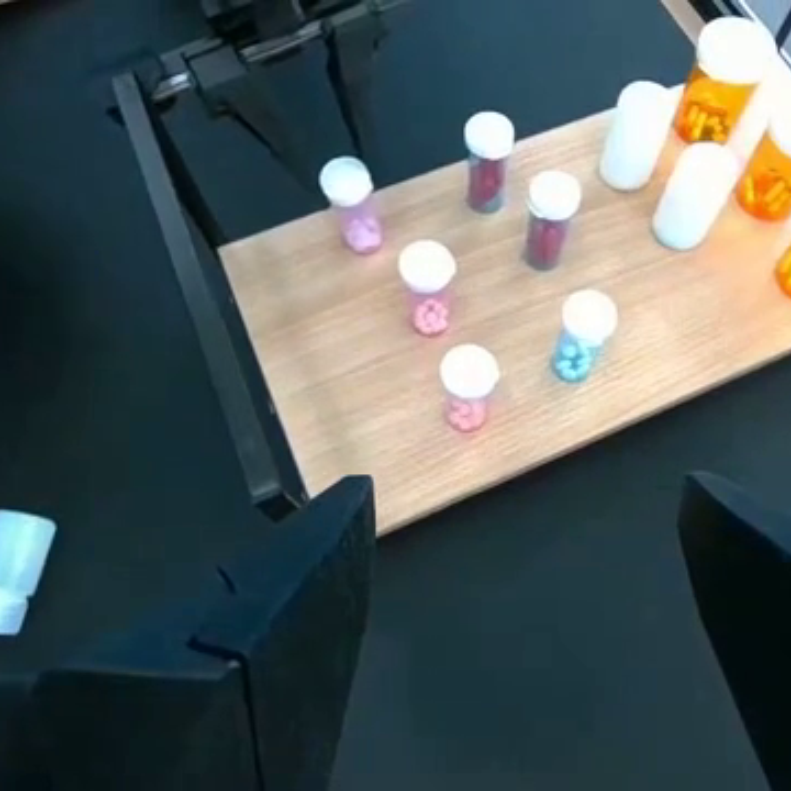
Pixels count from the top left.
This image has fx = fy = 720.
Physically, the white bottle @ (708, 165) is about 6.4 cm in length.
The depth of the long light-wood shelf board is 41.6 cm.
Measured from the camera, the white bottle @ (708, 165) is 37.8 cm away.
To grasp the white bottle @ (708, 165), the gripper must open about 3.2 cm.
